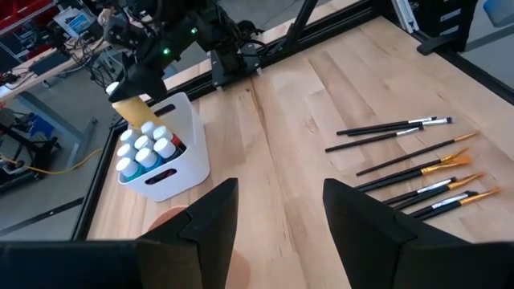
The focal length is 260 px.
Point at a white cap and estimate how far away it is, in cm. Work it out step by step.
Position in the image: (147, 156)
Opposite edges: (138, 152), (155, 163)
Size in pixels = sqrt((155 - 138)^2 + (163 - 152)^2) = 20 px
Physical size ≈ 3.3 cm
Depth = focal length * physical size / size in pixels = 260 * 3.3 / 20 = 42.9 cm
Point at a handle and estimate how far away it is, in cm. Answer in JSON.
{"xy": [388, 136], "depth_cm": 38.2}
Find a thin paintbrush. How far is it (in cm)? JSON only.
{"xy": [468, 136], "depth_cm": 33.9}
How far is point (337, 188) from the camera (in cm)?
9.2
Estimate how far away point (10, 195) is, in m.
2.470
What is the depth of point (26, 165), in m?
2.300
